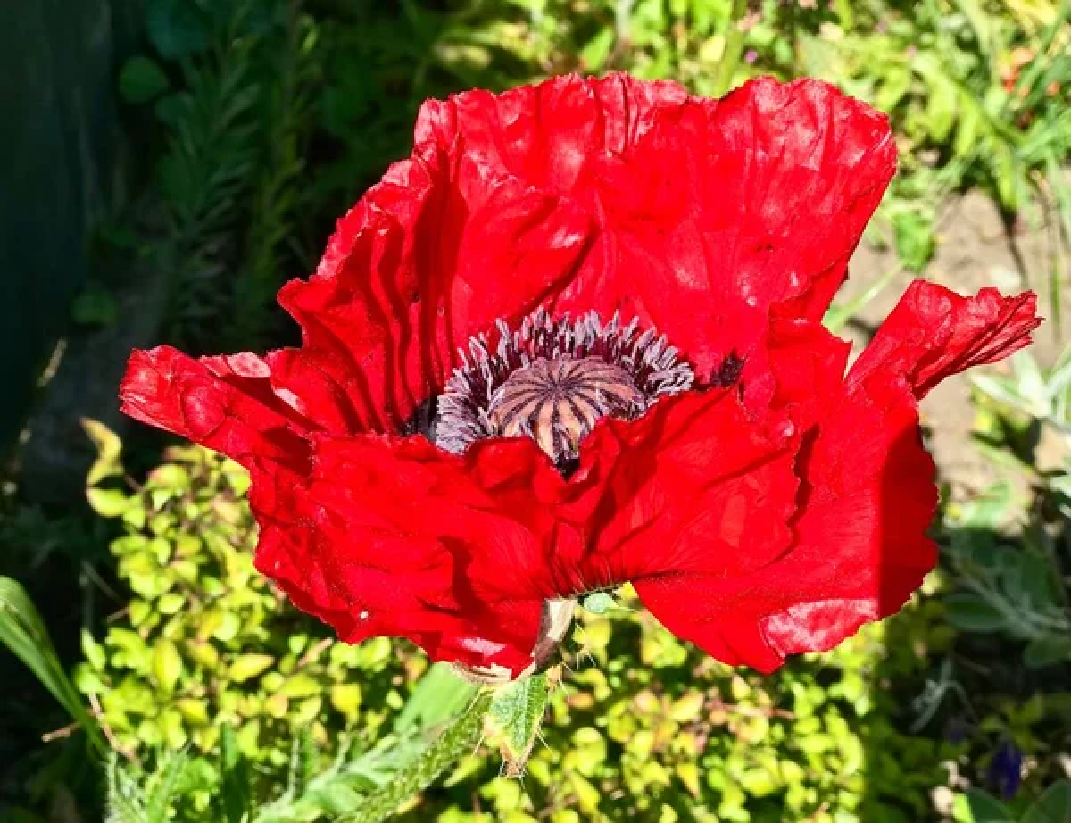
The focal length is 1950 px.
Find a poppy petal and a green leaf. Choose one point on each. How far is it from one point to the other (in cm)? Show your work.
Poppy petal: at (688, 193), depth ~ 32.5 cm
Green leaf: at (520, 720), depth ~ 29.8 cm
Difference across the image ~ 8.8 cm
Depth difference = 32.5 - 29.8 = 2.7 cm
Total distance = sqrt(difference across the image**2 + depth difference**2) = sqrt(8.8**2 + 2.7**2) = 9.2 cm
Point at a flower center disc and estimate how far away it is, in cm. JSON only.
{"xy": [552, 384], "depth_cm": 32.0}
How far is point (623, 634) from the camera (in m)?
0.472
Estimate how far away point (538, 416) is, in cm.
31.7
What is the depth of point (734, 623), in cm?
28.5
